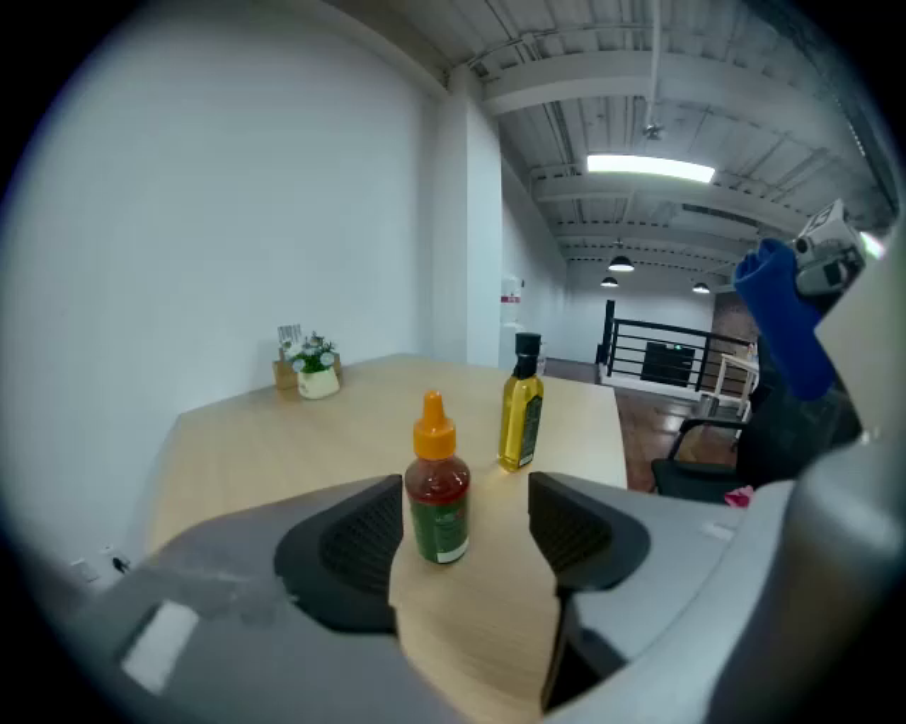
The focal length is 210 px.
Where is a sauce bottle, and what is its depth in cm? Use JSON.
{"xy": [439, 484], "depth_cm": 14.4}
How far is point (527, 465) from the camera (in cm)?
30.4
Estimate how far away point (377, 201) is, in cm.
84.1
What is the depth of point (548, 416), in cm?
45.0
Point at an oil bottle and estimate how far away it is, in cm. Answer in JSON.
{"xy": [520, 405], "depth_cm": 27.0}
